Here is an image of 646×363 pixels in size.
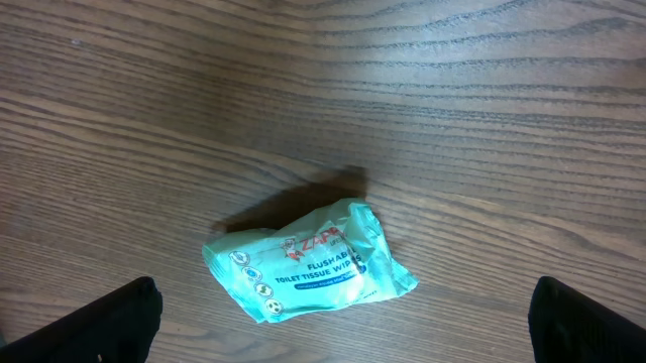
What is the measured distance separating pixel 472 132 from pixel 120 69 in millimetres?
218

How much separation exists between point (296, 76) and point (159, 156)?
10.5 cm

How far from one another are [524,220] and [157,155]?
0.818ft

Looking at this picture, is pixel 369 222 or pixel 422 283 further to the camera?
pixel 422 283

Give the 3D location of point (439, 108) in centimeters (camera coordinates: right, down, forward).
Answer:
(6.9, -4.5, 19.7)

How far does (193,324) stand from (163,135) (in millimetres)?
157

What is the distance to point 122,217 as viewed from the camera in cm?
23.4

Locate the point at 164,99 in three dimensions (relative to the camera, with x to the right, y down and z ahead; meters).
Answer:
(-0.099, -0.052, 0.202)

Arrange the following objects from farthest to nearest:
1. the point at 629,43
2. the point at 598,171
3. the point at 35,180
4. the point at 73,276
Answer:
the point at 73,276, the point at 35,180, the point at 598,171, the point at 629,43

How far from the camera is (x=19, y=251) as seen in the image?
0.815 ft

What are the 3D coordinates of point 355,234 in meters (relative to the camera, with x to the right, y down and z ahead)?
(0.019, 0.032, 0.202)

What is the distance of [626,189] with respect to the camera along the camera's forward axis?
8.24 inches

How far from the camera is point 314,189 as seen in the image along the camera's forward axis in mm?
219

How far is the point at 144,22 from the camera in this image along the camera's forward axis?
18.7 centimetres

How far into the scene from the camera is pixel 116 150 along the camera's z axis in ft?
0.71

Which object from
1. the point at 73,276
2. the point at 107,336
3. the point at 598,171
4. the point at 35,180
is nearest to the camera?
the point at 107,336

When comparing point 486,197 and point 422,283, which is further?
point 422,283

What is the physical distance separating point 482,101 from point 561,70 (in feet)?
0.15

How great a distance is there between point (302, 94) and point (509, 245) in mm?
175

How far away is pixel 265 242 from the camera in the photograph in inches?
7.97

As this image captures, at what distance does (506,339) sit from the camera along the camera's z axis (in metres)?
0.26

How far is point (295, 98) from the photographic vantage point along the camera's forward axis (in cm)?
19.8
